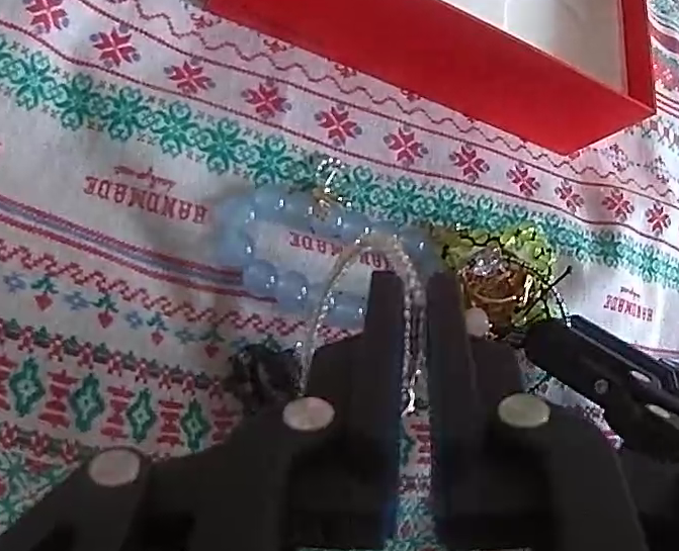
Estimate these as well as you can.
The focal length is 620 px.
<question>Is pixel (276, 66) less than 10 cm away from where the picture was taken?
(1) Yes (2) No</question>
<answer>2</answer>
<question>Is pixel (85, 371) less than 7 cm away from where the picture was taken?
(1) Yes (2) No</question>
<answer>2</answer>
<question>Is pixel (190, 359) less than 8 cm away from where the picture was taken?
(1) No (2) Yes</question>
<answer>1</answer>
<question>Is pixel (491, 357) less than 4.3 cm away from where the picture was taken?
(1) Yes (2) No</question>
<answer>2</answer>
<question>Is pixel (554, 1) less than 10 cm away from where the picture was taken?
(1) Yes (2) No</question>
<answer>2</answer>
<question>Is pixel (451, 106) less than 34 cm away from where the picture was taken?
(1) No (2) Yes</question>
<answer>2</answer>
